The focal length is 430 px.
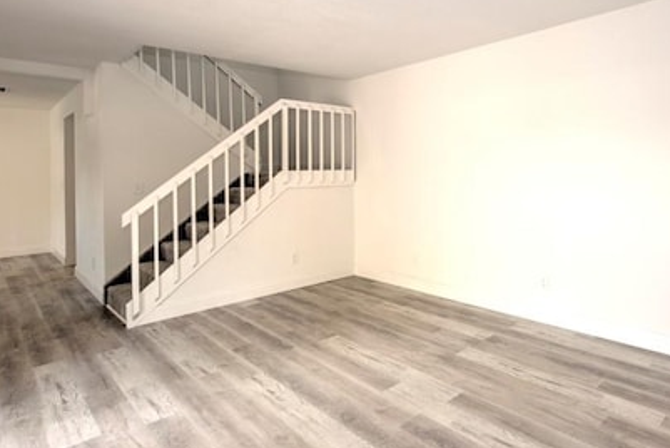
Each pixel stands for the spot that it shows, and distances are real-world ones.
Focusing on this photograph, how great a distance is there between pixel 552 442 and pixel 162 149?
15.2ft

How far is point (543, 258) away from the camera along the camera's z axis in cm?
361

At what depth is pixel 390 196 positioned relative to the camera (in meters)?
5.10

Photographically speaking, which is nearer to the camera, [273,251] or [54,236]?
[273,251]

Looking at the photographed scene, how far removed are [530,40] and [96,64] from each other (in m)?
4.33

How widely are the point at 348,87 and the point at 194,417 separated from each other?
163 inches

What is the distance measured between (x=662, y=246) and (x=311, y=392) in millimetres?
2596

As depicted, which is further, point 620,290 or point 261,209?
point 261,209

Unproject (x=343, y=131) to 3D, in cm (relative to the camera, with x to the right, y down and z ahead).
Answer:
(13, -119, 539)

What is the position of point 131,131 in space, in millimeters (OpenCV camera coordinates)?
(-2158, -1032, 4859)

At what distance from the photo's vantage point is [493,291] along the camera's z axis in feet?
13.4

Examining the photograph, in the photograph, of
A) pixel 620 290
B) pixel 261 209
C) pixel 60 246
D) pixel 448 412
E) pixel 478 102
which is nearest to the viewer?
pixel 448 412

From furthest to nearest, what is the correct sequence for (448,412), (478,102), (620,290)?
1. (478,102)
2. (620,290)
3. (448,412)

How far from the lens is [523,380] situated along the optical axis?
2.75 meters

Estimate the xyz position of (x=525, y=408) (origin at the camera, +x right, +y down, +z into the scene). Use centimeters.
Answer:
(108, 102, 245)

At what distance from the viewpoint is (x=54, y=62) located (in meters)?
4.63

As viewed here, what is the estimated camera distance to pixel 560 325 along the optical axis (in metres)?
3.54

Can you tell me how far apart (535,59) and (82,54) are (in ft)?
13.8

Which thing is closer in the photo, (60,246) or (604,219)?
(604,219)

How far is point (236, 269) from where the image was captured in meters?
4.66

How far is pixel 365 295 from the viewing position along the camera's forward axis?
188 inches

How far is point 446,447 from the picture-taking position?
2.18m

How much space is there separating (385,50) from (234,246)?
97.9 inches
